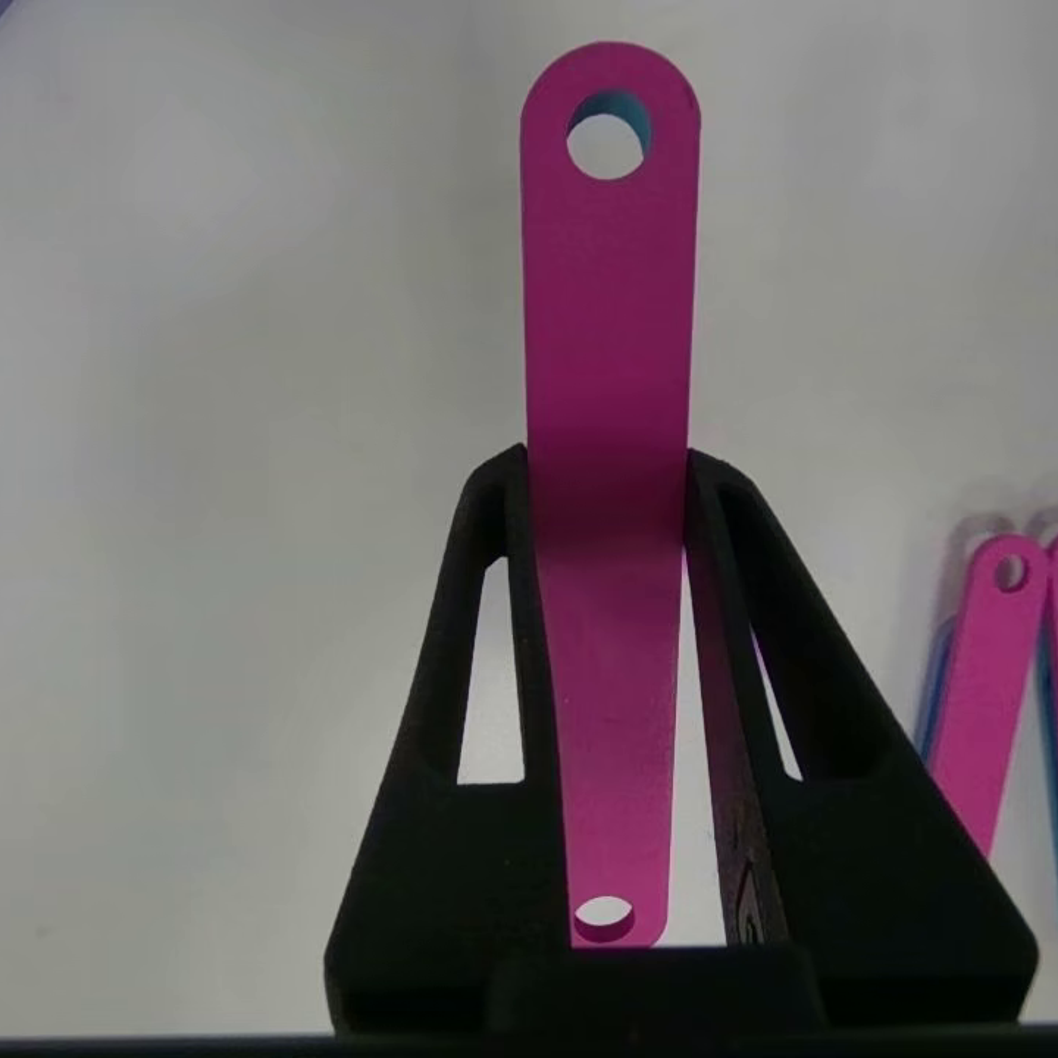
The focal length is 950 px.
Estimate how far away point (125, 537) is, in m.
0.212
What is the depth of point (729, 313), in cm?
22.1
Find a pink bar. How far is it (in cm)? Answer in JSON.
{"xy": [606, 225], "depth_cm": 10.6}
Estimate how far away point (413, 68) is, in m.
0.205
